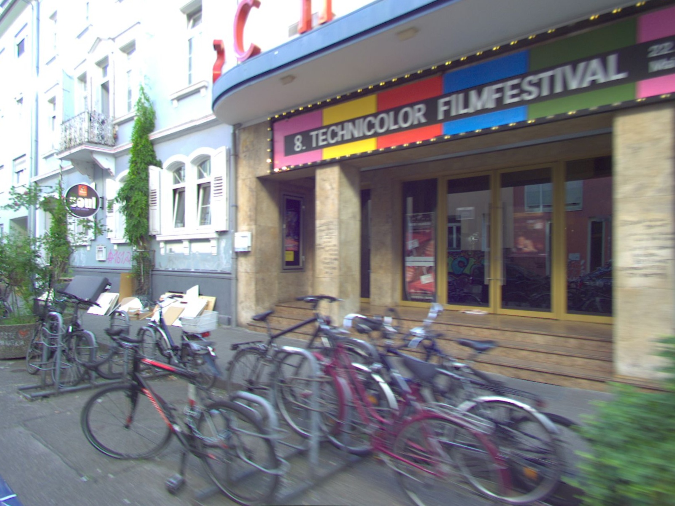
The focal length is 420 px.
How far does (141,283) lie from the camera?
10.5m

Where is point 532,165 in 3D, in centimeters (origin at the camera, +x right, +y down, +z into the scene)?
(316, -140, 710)

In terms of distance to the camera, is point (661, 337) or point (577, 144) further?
point (577, 144)

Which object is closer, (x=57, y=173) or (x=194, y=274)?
(x=194, y=274)

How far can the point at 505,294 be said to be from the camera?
7.49m

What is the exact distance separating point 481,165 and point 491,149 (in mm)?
376

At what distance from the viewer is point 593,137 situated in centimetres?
637

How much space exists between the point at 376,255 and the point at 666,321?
4835mm

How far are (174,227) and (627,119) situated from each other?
9.18 meters

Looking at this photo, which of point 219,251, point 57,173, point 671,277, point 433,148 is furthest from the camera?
point 57,173

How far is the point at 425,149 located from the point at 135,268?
25.8 feet

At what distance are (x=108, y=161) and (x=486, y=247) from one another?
10.5m

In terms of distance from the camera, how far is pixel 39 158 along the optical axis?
52.4ft

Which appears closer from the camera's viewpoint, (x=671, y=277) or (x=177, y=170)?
(x=671, y=277)

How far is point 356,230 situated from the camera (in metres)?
7.27

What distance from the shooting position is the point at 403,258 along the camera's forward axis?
8522 millimetres

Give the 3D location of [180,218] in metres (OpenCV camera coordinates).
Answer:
(-4.06, -0.87, 10.60)

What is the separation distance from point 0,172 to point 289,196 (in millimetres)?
19140

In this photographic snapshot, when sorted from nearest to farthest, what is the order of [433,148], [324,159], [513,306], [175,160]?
[433,148], [324,159], [513,306], [175,160]

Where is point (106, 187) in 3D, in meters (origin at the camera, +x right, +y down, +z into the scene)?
(-6.93, -1.91, 12.13)

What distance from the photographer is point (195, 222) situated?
9729 mm

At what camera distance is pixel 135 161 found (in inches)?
410

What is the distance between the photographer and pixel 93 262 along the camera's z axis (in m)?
12.8
